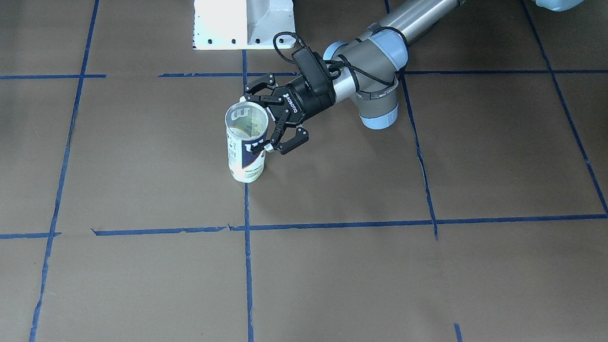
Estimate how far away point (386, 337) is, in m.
0.758
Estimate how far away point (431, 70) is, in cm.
102.8
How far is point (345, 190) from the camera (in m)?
0.880
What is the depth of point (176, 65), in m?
1.003
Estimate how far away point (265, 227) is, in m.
0.838
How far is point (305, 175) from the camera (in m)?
0.886
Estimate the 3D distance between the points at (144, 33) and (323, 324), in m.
0.830
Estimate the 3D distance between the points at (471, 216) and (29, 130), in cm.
100.8
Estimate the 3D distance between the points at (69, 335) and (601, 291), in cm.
105.1
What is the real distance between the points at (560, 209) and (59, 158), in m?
1.117
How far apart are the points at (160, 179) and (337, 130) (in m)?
0.421
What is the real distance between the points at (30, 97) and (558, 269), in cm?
123.1
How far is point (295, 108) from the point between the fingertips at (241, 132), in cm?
10.8
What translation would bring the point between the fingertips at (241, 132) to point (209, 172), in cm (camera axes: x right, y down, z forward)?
-8.4, 6.9, 16.0
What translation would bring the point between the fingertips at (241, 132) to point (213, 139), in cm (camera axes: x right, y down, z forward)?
-7.9, -0.7, 19.4
